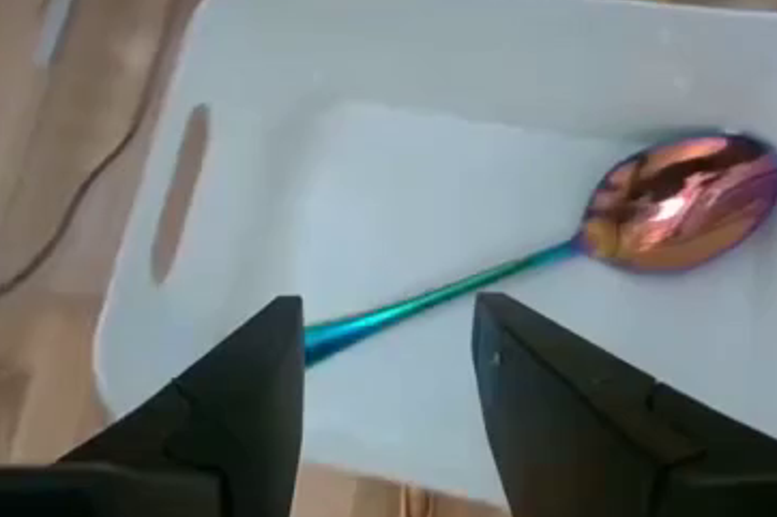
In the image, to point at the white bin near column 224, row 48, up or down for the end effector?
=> Up.
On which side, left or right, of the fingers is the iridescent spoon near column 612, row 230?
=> Right.
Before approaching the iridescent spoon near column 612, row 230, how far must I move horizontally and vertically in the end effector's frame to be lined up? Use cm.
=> 8.3 centimetres to the right, then 3.3 centimetres down.
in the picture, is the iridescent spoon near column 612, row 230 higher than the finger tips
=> Yes.
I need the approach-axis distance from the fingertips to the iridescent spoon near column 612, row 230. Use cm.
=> 12.0 centimetres.
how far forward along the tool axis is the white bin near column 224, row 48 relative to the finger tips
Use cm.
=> 13.0 centimetres.
